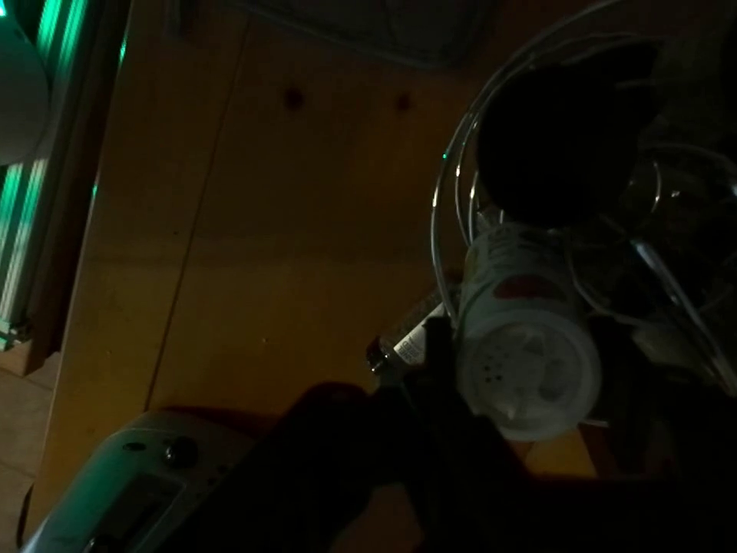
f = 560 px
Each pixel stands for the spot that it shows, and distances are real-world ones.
<question>I'd like to know the distance between the point at (x=197, y=133) and the point at (x=173, y=109).</question>
<answer>About 2.3 cm, straight-line.</answer>
<question>So how far away from us is the point at (x=70, y=322) in this picture?</question>
<answer>I'd estimate 49.4 cm.</answer>
<question>Tell me how far it is between the point at (x=393, y=160) and the point at (x=266, y=85).</question>
<answer>Best guess: 10.1 cm.</answer>
